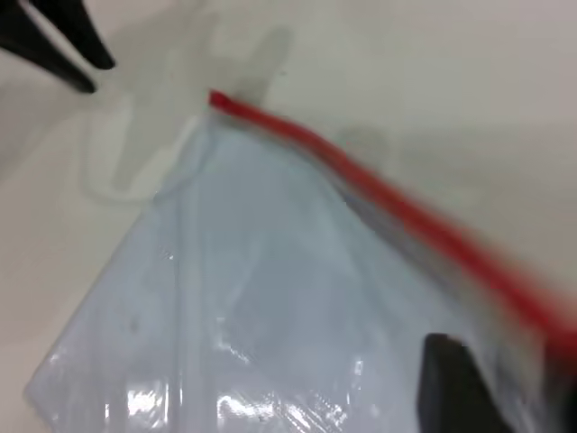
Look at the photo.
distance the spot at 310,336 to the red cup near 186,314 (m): Not visible.
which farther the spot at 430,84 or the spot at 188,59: spot at 188,59
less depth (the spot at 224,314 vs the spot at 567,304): spot at 567,304
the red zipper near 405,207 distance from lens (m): 0.276
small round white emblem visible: No.
